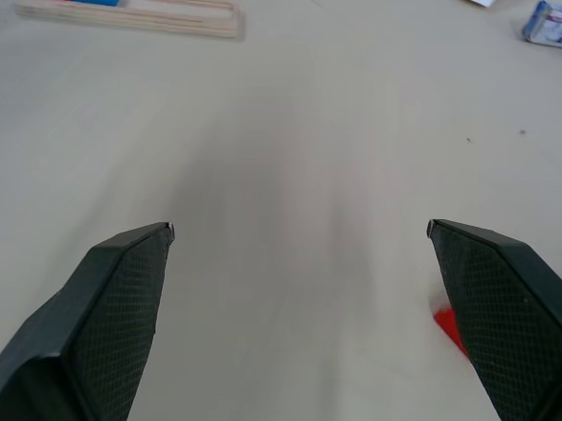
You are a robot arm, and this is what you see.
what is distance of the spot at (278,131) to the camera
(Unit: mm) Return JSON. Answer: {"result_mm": 239}
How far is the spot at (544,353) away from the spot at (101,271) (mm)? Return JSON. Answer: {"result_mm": 76}
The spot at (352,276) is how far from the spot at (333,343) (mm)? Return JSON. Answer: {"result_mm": 34}
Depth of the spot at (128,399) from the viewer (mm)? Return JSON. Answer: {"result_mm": 72}
